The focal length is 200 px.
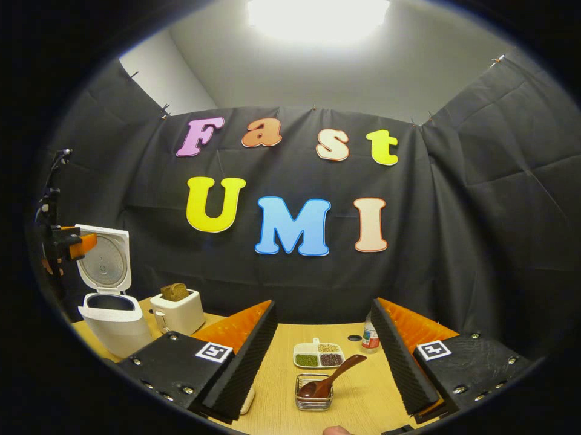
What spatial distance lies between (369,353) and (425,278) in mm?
510

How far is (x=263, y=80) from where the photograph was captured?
6.447 ft

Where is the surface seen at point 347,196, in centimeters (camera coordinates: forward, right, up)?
(97.3, 28.9, 12.7)

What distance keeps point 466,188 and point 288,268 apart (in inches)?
39.44

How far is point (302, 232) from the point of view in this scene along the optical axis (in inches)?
36.78

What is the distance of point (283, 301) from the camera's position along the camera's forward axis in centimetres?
86.2

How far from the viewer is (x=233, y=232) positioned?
37.49 inches

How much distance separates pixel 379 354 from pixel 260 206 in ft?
2.880

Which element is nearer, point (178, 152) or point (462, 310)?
point (462, 310)

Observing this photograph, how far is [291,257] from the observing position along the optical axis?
90.9 cm

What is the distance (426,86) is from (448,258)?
7.472 feet

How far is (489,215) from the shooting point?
492 millimetres

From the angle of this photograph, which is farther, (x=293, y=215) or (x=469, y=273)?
(x=293, y=215)

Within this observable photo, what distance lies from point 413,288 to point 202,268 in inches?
41.43

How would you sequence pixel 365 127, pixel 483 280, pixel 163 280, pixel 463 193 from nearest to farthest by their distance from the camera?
pixel 483 280
pixel 463 193
pixel 163 280
pixel 365 127

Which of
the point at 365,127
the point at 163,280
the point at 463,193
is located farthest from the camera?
the point at 365,127

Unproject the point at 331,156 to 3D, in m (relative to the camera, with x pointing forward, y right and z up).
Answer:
(1.036, 0.220, 0.394)

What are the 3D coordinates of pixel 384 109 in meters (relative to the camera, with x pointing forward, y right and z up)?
(2.022, 1.171, 1.680)

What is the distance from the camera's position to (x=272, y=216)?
959mm

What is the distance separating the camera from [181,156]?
992 millimetres

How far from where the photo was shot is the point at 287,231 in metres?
0.937

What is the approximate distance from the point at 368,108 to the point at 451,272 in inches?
98.89

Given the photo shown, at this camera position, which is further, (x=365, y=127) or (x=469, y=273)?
(x=365, y=127)
